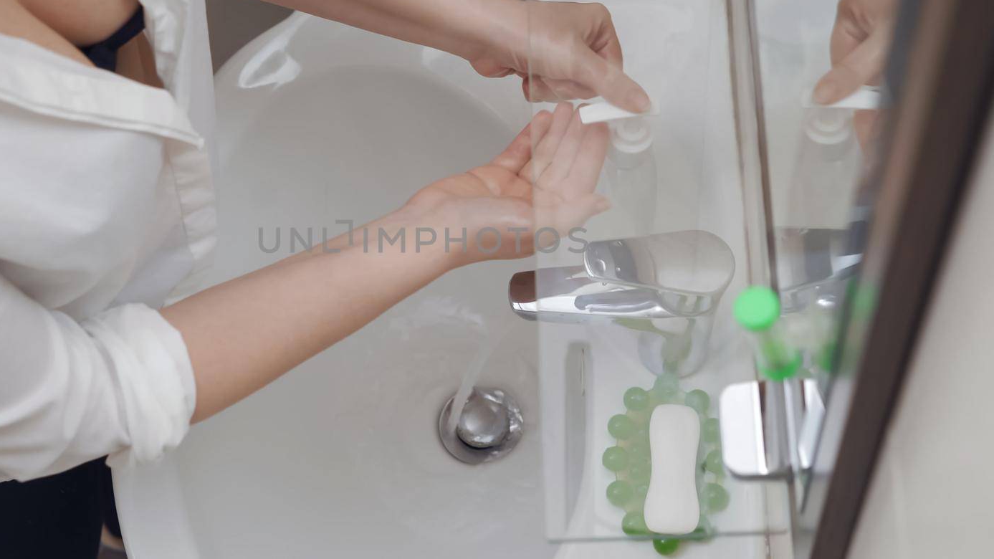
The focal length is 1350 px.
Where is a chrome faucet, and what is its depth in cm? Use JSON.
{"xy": [630, 280], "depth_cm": 94.8}
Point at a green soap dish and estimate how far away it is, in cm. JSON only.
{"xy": [638, 458], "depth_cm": 98.1}
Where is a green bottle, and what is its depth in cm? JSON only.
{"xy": [766, 333], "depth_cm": 81.3}
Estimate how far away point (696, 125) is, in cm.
107.5
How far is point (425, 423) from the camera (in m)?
1.39
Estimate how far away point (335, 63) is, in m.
1.39
